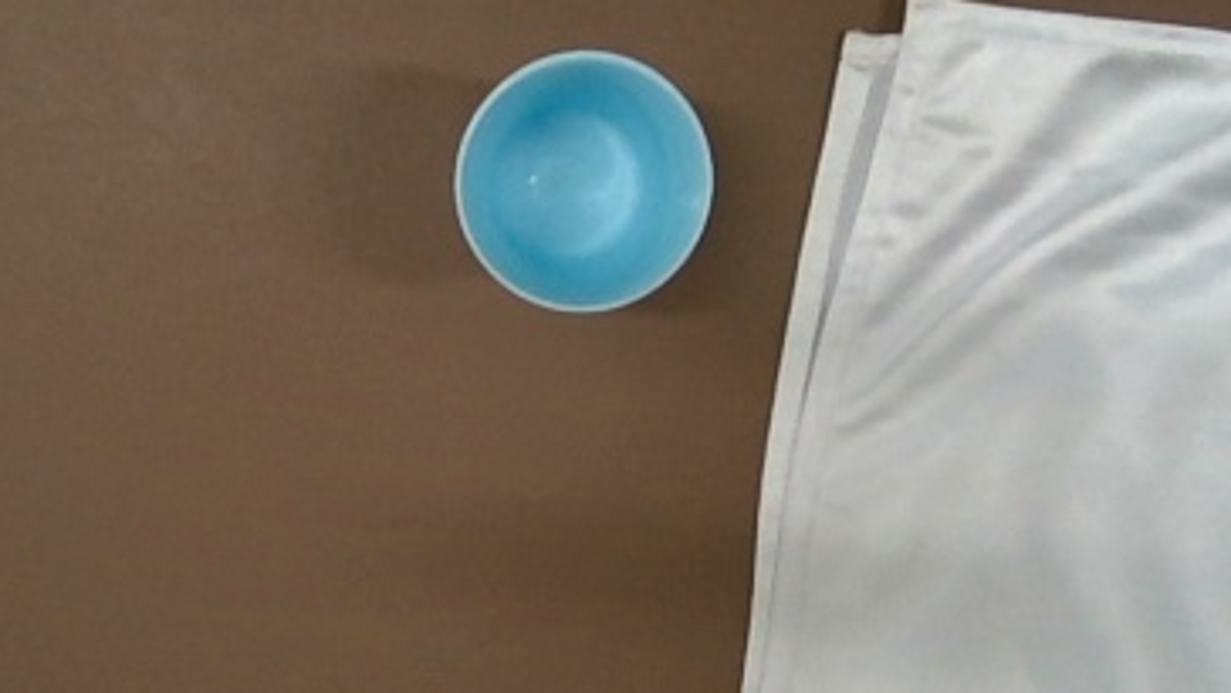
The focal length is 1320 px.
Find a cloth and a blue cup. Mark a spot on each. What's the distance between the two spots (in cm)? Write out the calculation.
Cloth: pixel (1154, 603), depth ≈ 49.6 cm
Blue cup: pixel (583, 157), depth ≈ 46.2 cm
Difference in the image plane ≈ 27.4 cm
Depth difference = 49.6 − 46.2 = 3.4 cm
Total distance = √(difference in the image plane² + depth difference²) = √(27.4² + 3.4²) = 27.6 cm
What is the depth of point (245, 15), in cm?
46.4
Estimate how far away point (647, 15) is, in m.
0.465
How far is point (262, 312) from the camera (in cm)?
48.0
